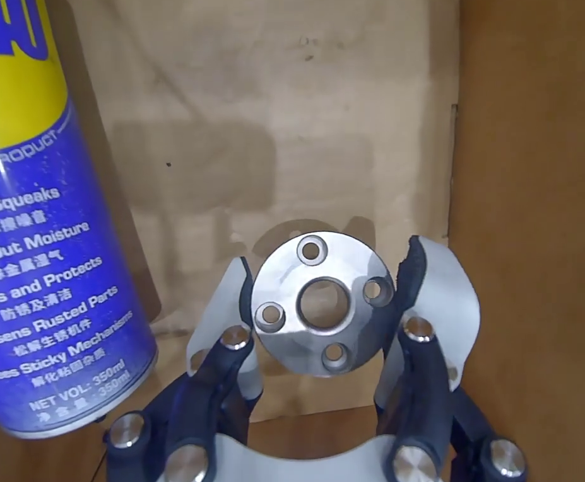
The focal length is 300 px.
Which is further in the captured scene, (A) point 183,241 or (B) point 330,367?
(A) point 183,241

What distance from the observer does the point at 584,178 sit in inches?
3.11

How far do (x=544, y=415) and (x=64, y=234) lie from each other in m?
0.183

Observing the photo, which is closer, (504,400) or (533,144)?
(533,144)

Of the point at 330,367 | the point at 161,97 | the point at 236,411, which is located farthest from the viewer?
the point at 161,97

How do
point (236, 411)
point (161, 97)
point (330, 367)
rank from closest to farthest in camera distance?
point (236, 411)
point (330, 367)
point (161, 97)

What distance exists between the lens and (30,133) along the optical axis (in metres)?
0.090

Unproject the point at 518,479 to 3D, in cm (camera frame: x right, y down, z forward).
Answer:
(4.9, 5.2, 5.6)

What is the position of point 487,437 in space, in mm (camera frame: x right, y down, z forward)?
(46, 47, 64)

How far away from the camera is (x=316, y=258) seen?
4.12 inches

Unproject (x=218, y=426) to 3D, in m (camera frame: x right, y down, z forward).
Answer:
(-0.018, 0.044, 0.070)

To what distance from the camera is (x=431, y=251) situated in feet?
0.298

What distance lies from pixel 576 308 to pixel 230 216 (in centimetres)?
14.0

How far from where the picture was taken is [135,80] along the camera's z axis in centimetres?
12.9

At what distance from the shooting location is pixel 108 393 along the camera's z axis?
0.110m

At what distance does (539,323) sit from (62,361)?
0.553ft

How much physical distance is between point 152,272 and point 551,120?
175 mm

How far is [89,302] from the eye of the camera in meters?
0.105

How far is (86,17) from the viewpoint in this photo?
0.121m

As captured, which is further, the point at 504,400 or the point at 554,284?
the point at 504,400

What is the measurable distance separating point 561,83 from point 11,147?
0.160 metres

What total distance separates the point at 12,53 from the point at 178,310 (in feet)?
0.391

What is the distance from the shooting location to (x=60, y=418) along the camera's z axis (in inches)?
4.02
